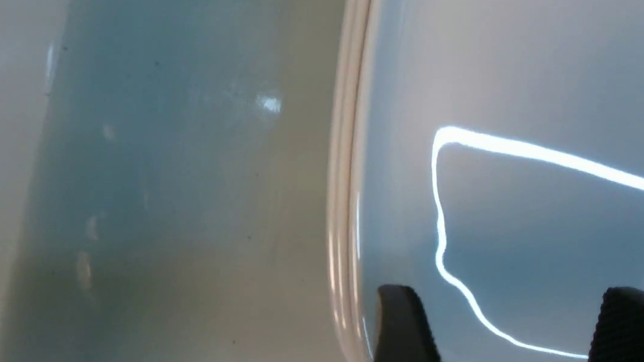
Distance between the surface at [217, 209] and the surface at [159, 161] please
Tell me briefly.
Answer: Somewhere around 2.2 centimetres.
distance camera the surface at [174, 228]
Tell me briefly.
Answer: Estimated at 15.7 centimetres.
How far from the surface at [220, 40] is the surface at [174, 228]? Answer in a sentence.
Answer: It's about 5.6 centimetres.
